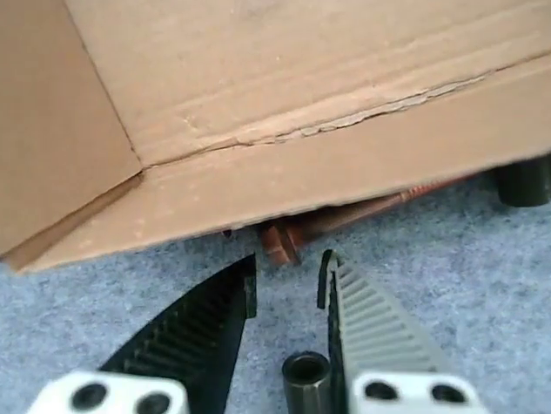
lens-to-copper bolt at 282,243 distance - 11.0 cm
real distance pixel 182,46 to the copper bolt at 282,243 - 5.8 cm
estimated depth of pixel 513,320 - 13.6 cm
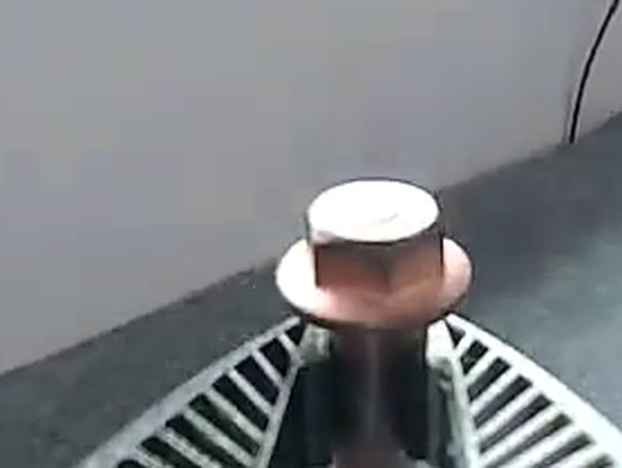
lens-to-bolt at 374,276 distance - 10.6 cm
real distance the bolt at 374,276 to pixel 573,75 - 62.5 cm
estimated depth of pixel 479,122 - 64.9 cm
